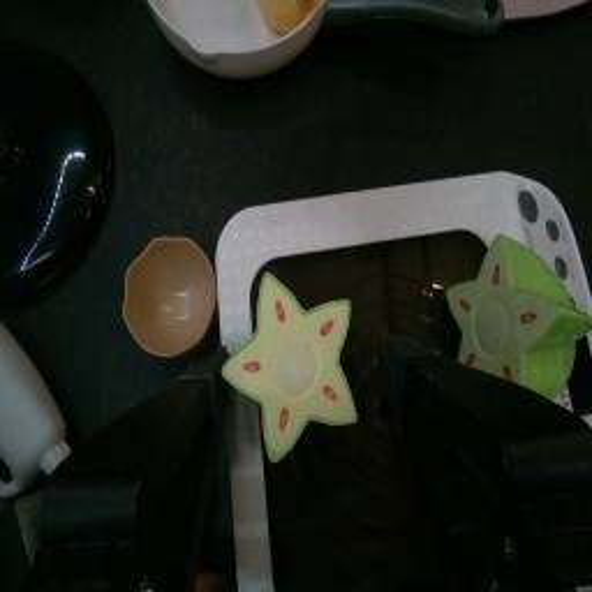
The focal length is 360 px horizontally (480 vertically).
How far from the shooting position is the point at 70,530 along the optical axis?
69 mm

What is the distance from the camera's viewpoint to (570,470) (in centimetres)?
7.2

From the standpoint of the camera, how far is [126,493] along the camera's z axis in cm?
7.0

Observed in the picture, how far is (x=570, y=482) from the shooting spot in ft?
0.23

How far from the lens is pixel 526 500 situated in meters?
0.07

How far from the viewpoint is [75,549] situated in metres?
0.07

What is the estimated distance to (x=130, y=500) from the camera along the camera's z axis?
69 mm

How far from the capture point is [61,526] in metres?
0.07

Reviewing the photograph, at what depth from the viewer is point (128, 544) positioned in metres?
0.07
